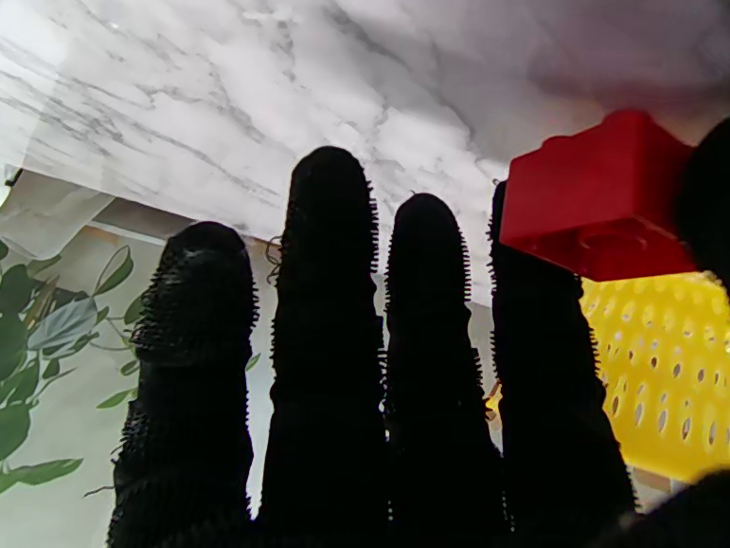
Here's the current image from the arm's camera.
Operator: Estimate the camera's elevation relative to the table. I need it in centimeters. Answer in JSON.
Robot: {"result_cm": 5.9}
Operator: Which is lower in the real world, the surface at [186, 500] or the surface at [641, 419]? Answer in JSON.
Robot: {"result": "surface at [641, 419]"}
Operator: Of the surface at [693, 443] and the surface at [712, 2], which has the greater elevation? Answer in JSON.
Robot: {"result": "surface at [693, 443]"}
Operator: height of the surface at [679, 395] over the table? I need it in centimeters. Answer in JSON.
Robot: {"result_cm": 4.8}
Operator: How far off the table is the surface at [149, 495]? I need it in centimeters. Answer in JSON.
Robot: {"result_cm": 9.2}
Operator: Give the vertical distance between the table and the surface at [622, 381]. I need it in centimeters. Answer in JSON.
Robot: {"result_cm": 4.8}
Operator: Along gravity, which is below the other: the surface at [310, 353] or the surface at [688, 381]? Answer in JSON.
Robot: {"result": "surface at [688, 381]"}
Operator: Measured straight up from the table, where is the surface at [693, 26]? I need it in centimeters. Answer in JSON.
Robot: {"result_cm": 0.0}
